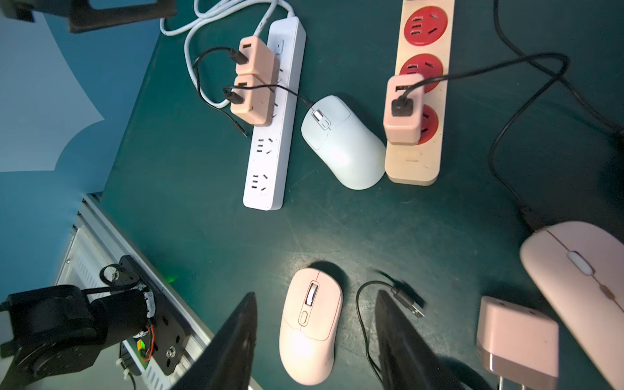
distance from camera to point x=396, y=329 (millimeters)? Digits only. 80
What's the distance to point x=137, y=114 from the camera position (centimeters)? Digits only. 44.4
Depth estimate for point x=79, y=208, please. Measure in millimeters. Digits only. 491
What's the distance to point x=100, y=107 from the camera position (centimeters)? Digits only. 43.0
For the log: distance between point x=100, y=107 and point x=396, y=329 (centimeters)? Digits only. 60.8
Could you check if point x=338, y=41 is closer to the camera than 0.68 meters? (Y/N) Y
